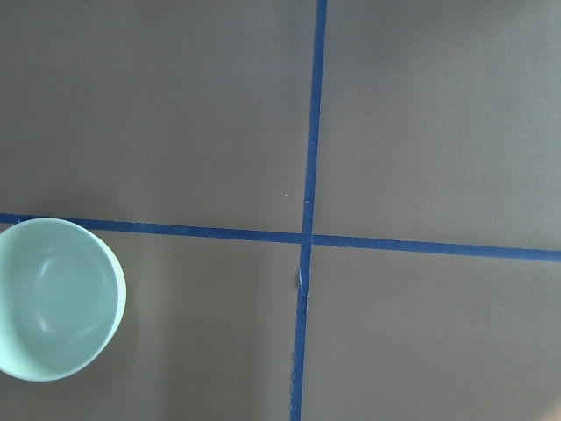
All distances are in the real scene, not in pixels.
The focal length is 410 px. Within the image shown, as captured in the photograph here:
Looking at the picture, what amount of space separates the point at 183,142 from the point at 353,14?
0.705 feet

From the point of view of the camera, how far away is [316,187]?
1.300 ft

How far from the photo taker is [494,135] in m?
0.394

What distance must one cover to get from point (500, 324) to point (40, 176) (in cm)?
47.1

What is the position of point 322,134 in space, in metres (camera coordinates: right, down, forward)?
(0.040, -0.074, 0.401)

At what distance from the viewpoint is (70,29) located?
1.383ft

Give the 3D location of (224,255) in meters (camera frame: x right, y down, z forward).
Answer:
(-0.055, 0.045, 0.394)

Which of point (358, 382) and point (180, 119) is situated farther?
point (180, 119)

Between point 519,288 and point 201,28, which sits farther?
point 201,28

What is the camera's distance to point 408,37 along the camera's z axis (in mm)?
405

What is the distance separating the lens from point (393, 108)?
1.312ft

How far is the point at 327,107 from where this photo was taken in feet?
1.320

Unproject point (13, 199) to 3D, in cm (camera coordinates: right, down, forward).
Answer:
(-27.2, -1.0, 41.0)

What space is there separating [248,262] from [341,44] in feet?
0.777

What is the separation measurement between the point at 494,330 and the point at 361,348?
0.126 metres

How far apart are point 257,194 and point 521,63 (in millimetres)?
291

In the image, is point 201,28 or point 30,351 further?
point 201,28

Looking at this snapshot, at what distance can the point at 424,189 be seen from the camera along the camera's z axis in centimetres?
39.2

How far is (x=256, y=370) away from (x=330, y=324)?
0.271 feet

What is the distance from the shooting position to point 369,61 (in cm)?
40.5

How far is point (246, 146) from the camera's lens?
0.402m
